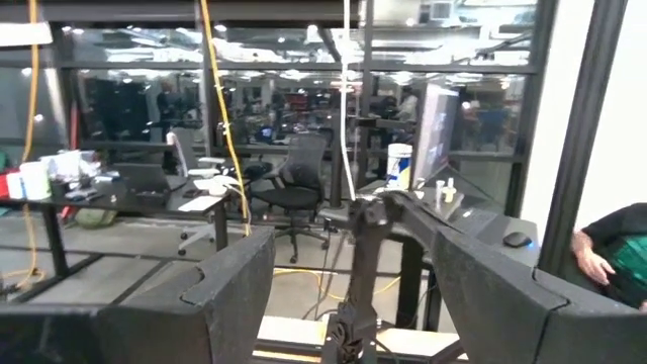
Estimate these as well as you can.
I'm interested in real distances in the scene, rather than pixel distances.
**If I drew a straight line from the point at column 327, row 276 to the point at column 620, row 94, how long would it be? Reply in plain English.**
approx 218 cm

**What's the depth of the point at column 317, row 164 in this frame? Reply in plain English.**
Looks like 296 cm.

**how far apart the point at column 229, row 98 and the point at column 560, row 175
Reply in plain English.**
About 330 cm.

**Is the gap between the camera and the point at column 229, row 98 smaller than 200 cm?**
Nope.

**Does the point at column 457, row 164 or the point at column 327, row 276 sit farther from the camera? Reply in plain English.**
The point at column 457, row 164 is farther.

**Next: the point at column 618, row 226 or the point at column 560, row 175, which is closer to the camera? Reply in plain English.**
I'd say the point at column 560, row 175.

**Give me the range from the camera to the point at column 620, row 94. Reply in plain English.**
Roughly 184 cm.

